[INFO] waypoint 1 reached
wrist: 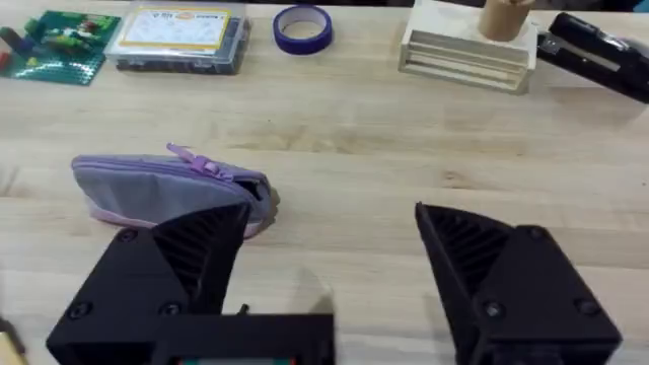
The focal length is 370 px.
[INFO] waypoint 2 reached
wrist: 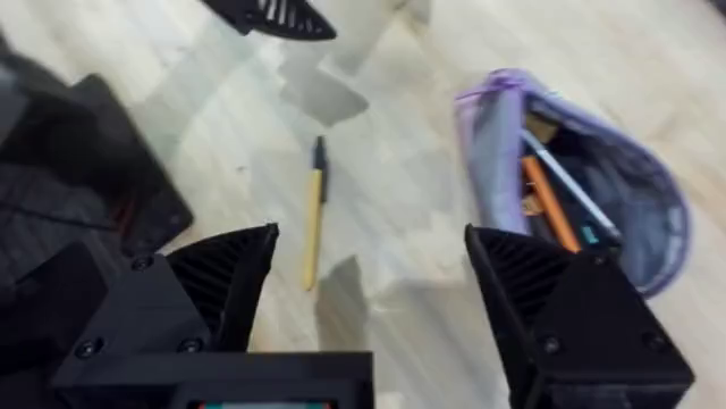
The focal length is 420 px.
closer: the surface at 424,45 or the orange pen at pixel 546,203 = orange pen at pixel 546,203
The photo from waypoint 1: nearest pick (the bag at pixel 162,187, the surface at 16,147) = bag at pixel 162,187
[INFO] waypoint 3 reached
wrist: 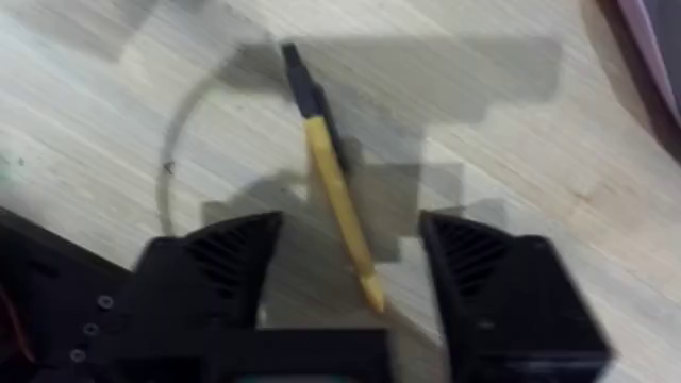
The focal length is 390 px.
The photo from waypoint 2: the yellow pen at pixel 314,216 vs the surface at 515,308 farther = yellow pen at pixel 314,216
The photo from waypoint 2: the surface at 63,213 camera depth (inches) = 16.8
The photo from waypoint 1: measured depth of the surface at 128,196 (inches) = 15.8
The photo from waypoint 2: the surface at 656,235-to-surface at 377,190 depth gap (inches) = 4.4
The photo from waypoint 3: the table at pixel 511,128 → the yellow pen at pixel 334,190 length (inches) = 3.7
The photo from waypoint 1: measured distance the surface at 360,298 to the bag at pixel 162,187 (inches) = 9.5
